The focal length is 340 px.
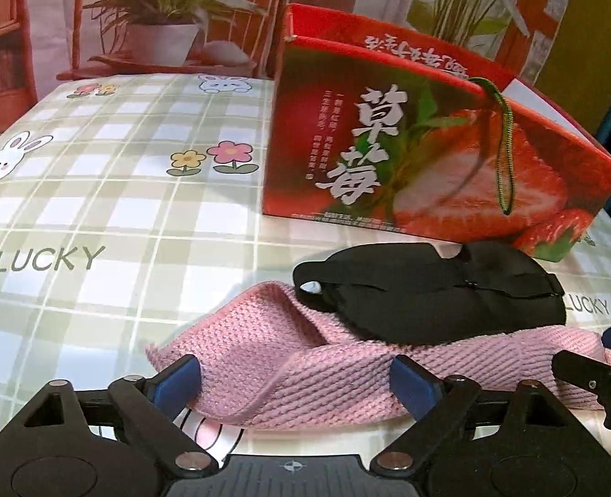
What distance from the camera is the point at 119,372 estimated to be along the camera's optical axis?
14.8 cm

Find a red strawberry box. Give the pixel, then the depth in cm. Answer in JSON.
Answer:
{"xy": [428, 151], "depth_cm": 20.6}

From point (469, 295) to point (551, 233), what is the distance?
0.136m

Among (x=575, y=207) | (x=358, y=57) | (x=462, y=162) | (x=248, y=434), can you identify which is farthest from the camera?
(x=575, y=207)

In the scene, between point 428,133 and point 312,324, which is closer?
point 312,324

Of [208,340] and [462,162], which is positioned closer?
[208,340]

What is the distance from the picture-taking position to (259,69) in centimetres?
57.0

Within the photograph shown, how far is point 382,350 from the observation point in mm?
153

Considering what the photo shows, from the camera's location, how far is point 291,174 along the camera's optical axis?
22.2 cm

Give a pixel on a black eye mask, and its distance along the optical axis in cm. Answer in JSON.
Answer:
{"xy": [433, 294], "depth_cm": 19.9}

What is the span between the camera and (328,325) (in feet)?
0.550

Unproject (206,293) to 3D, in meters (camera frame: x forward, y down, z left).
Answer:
(0.193, 0.026, 0.058)

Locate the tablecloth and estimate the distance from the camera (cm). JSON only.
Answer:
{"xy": [70, 253], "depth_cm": 19.1}

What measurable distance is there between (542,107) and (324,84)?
1.016 feet

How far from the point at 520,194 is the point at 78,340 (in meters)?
0.317

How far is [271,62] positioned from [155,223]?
18.49 inches

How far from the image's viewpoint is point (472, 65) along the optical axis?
35.3 cm

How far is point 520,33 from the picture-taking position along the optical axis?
45.9 centimetres

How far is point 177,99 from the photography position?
373 millimetres

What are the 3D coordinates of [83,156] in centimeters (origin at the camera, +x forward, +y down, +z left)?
(26.5, -9.1, 20.8)

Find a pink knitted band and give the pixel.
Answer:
[283,372]
